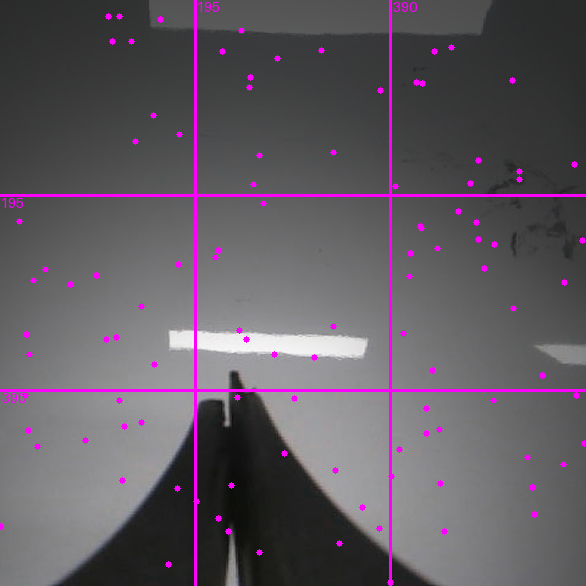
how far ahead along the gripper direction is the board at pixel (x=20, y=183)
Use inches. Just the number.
9.8
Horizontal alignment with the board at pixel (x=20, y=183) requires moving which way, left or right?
left
